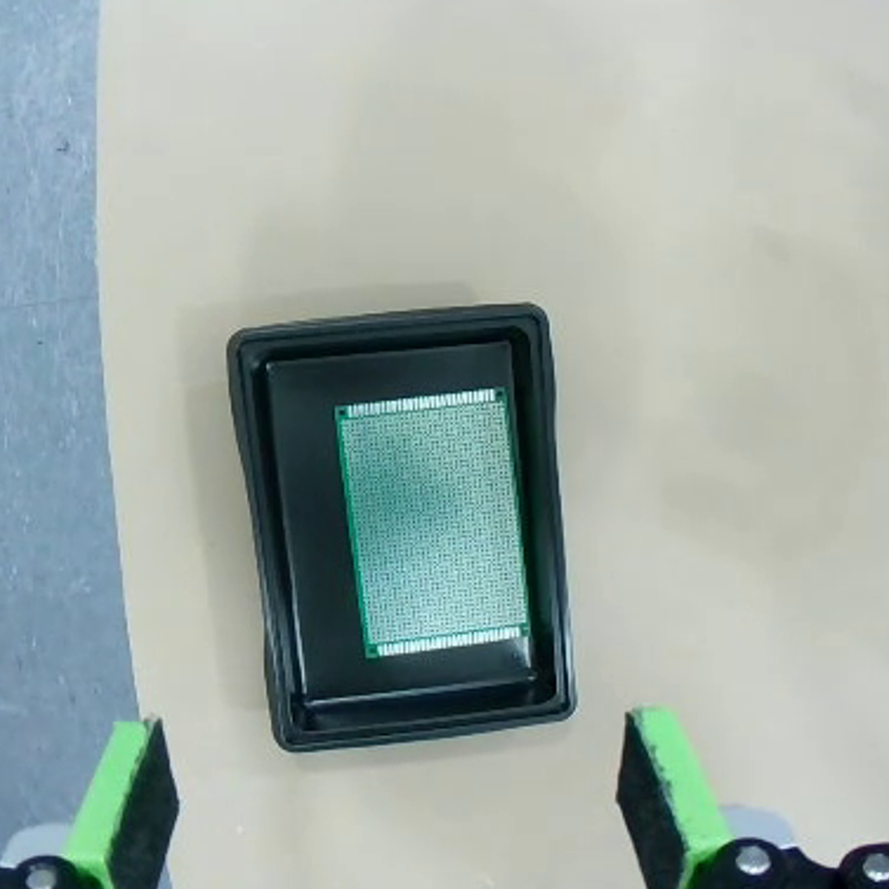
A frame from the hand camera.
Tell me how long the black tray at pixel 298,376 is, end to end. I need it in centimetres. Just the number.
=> 19.1
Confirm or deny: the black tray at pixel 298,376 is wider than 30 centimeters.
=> no
